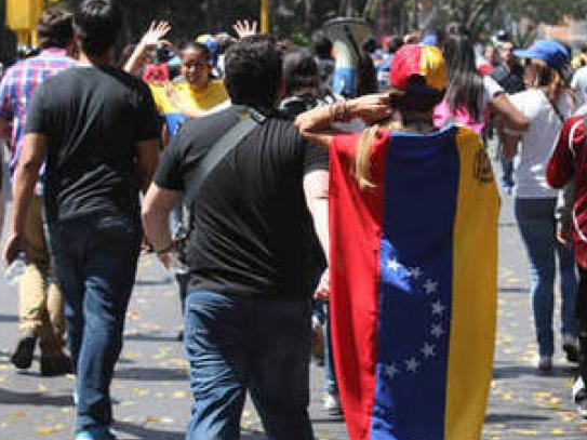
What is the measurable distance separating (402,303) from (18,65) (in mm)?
4644

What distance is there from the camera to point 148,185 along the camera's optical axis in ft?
27.5

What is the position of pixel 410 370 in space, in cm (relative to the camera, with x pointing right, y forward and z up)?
(36, 548, -46)

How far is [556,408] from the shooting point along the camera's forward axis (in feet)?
30.4

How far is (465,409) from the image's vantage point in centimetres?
551

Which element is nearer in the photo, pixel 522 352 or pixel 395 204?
pixel 395 204

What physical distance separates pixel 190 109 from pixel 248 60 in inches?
161

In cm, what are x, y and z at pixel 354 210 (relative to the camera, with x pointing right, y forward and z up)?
(19, 551, 3)

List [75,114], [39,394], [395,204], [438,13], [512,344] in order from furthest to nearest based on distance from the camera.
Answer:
[438,13], [512,344], [39,394], [75,114], [395,204]

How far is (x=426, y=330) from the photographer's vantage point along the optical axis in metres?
5.46

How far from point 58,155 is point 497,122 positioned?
2914 mm

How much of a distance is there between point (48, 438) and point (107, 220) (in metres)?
1.11

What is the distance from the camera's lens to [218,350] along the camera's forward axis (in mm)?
6191

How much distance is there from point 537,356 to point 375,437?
5.11 metres

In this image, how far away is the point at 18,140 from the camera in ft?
31.8

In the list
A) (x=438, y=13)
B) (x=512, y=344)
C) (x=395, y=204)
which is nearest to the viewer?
(x=395, y=204)

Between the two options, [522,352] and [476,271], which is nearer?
[476,271]

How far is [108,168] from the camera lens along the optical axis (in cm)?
823

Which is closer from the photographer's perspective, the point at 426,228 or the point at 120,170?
the point at 426,228

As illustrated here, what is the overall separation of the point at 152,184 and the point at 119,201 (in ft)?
5.74

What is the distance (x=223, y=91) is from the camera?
1048 centimetres

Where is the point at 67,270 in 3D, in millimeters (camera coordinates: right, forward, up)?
(-1057, 8433, -238)

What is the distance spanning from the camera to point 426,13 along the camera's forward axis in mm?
78319
